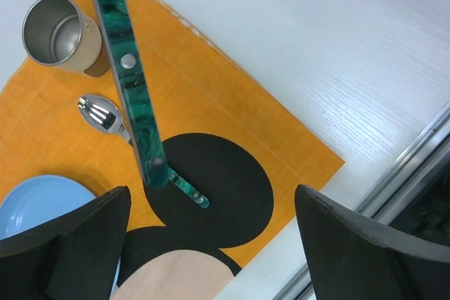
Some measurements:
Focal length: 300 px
Query: If you counted objects on each side of the photo's vertical midline, which side's count, right or left, would include the plate @ (42, 198)?
(1) left
(2) right
Result: (1) left
Query: Of the two sideways gaps around the placemat @ (33, 133), is the gap to the left border the smaller one?
(1) yes
(2) no
Result: (1) yes
